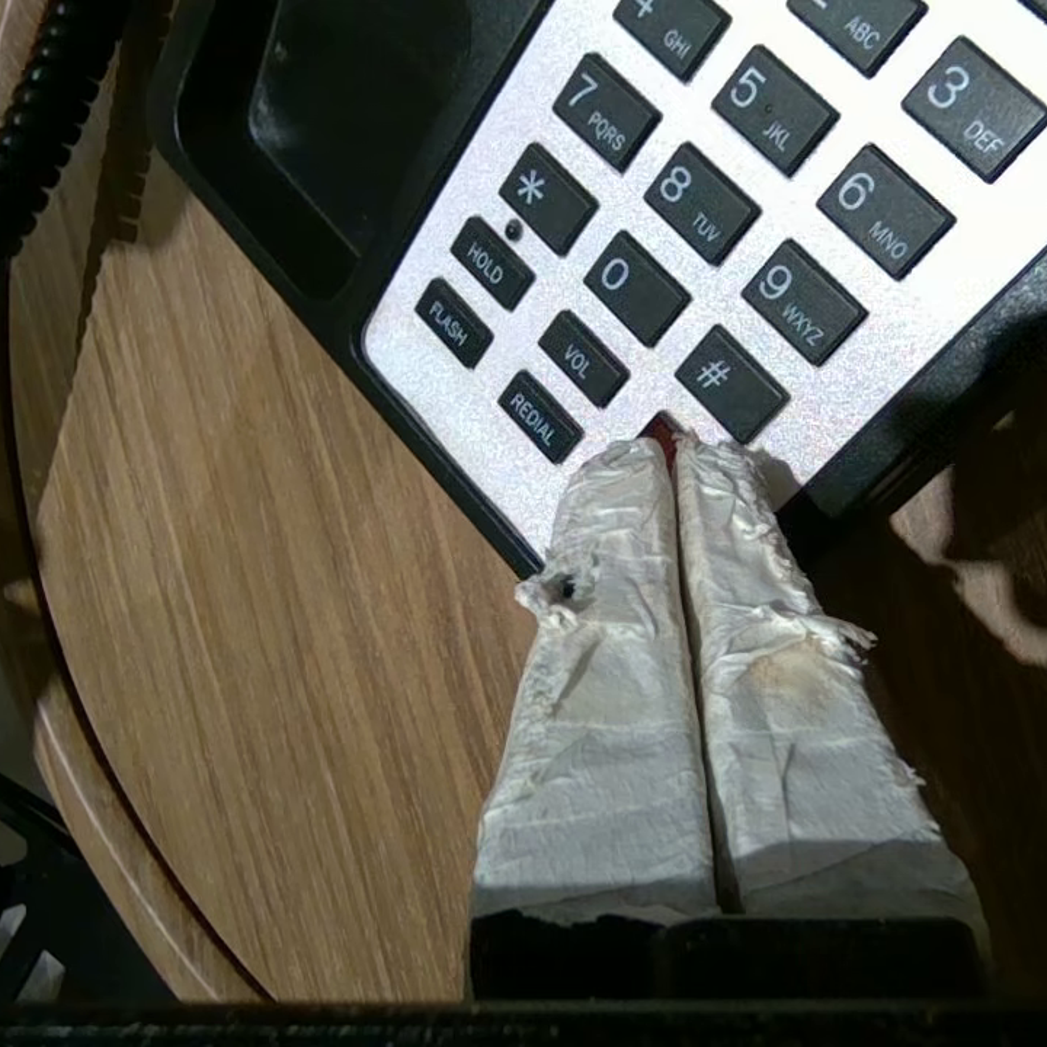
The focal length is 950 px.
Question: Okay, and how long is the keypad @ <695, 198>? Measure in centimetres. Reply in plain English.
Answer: close to 1.5 centimetres

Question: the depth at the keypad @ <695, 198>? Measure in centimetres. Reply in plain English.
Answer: Somewhere near 13.0 centimetres.

